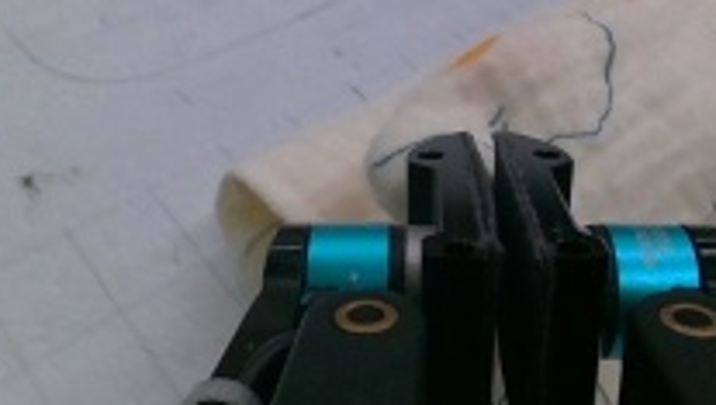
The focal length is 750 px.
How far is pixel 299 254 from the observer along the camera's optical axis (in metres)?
0.086

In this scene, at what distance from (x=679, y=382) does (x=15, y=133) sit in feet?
0.551

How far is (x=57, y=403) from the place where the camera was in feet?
0.479

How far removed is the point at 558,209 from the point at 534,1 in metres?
0.167

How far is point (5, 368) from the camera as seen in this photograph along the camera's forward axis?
149mm

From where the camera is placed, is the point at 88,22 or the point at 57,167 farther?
the point at 88,22

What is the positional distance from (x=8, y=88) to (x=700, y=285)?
0.175 meters

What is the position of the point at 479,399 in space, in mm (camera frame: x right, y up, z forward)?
(13, -21, 81)

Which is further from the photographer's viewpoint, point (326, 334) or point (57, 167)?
point (57, 167)

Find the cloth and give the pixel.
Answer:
(714,74)

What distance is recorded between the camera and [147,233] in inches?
6.70

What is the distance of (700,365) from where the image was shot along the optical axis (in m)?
0.064

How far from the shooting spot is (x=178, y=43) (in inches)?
8.27

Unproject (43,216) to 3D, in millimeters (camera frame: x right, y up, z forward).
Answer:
(-69, -3, 171)

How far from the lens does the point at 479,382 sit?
80 mm

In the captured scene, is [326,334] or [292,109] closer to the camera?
[326,334]

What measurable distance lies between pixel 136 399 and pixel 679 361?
4.34 inches

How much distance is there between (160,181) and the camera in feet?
0.589
